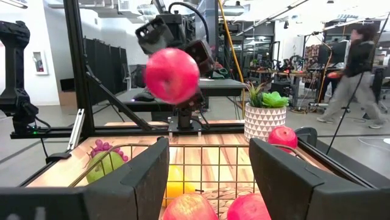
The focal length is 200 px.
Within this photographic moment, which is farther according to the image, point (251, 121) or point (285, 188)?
point (251, 121)

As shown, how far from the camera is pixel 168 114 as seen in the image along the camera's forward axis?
1.06 meters

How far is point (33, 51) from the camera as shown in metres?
4.08

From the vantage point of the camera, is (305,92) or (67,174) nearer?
(67,174)

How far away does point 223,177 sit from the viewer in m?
0.46

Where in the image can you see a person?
(357, 67)

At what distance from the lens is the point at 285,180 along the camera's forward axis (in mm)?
72

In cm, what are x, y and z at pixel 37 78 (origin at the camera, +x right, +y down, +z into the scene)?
(-338.0, -70.3, 421.3)

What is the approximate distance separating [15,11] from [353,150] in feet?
20.04

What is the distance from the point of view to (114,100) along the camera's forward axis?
721mm

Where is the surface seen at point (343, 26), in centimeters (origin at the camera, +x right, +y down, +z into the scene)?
(344.9, -195.1, 452.5)

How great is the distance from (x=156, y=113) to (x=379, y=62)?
15.349 feet

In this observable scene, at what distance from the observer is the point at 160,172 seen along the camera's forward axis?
0.269 ft

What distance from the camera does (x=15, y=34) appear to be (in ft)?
2.17

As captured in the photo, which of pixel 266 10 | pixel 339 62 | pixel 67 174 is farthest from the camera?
pixel 266 10

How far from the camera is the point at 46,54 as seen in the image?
4135mm

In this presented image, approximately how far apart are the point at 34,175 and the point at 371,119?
4.64m

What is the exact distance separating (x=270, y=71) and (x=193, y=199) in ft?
16.88
